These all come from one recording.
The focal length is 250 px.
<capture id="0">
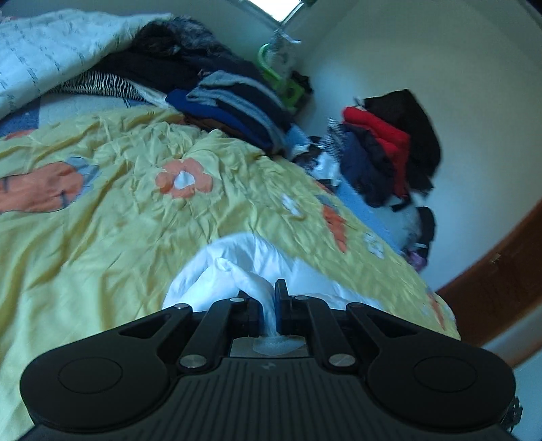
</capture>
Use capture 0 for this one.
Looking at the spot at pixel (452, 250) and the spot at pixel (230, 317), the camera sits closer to the spot at pixel (230, 317).
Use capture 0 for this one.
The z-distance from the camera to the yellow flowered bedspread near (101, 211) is 26.3 cm.
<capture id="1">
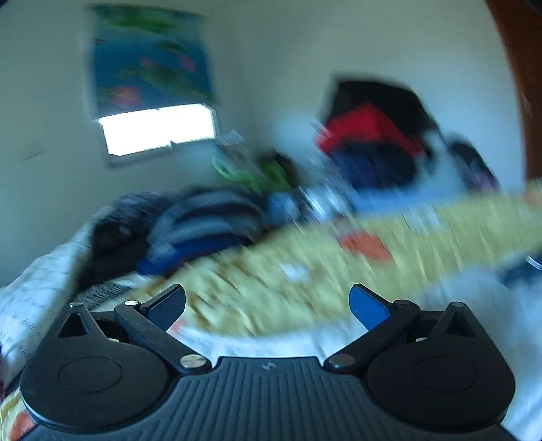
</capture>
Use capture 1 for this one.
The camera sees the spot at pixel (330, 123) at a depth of 166.6 cm.
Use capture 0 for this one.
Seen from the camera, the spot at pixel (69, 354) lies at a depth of 4.9 cm.
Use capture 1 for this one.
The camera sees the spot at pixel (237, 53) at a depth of 234.9 cm.
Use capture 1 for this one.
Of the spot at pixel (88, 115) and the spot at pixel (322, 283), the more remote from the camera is the spot at pixel (88, 115).
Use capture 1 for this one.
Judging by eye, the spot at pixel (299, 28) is 191.1 cm from the camera.
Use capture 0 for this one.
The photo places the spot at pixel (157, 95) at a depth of 52.2 cm.
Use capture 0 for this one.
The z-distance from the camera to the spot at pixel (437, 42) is 148.5 cm.
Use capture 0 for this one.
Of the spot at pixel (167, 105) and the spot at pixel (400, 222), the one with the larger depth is the spot at pixel (400, 222).
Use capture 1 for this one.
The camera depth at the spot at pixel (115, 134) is 155.9 cm.
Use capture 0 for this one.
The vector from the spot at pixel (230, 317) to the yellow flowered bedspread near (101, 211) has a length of 26.0 cm.
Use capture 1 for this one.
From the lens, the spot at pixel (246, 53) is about 237.2 cm away.
